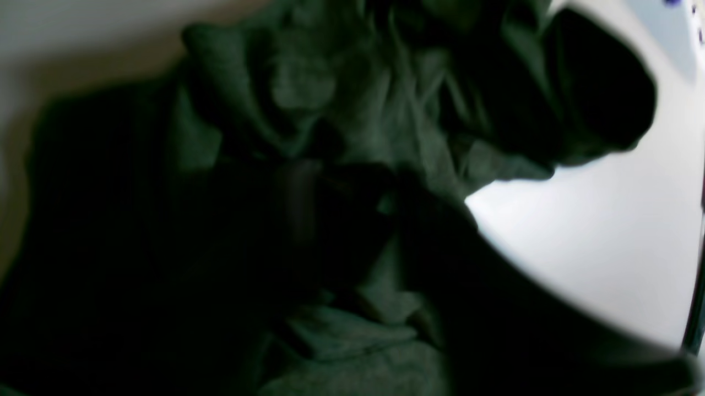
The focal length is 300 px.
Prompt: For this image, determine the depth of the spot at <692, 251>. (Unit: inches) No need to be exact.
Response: 13

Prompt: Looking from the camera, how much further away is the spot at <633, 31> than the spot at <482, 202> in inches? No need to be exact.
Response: 5

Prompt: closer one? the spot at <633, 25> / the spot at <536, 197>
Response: spot at <536, 197>

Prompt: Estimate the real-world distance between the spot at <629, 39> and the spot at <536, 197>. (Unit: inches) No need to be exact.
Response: 9

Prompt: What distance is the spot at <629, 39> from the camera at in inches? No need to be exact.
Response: 12

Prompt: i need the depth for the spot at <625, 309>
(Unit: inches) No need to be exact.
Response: 11

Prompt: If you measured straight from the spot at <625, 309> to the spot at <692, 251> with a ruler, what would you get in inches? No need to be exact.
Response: 5

